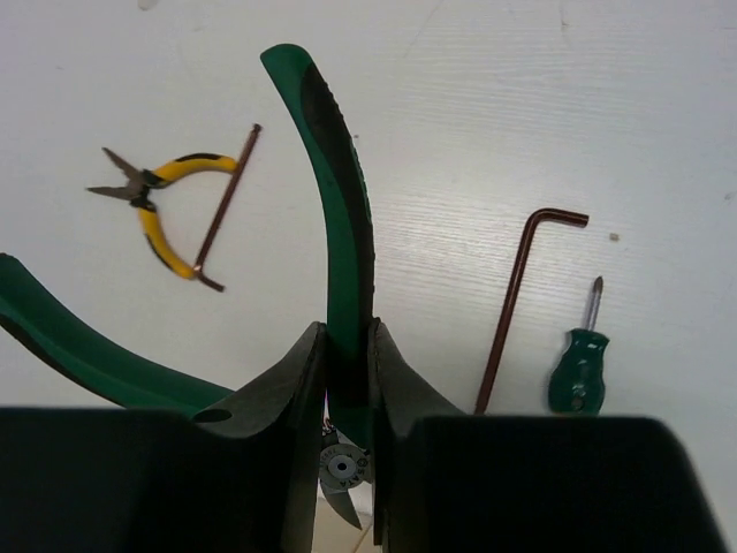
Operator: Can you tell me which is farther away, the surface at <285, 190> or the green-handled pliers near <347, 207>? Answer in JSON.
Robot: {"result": "surface at <285, 190>"}
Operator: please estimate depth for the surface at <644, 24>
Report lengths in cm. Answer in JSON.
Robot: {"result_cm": 31.7}
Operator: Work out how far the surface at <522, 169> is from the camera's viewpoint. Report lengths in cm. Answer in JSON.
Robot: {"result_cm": 33.2}
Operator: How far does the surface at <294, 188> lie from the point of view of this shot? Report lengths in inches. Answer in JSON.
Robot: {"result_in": 15.0}
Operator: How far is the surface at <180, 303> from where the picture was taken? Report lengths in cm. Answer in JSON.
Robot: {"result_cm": 40.2}
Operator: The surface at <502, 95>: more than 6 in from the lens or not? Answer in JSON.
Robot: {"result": true}
